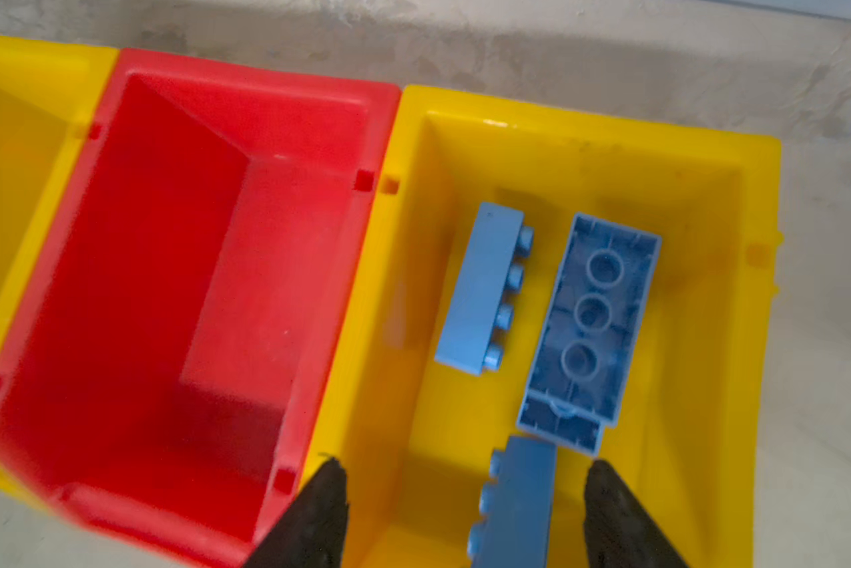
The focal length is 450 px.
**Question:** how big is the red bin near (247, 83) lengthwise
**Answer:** roughly 18.8 cm

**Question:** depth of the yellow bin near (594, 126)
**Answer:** roughly 14.3 cm

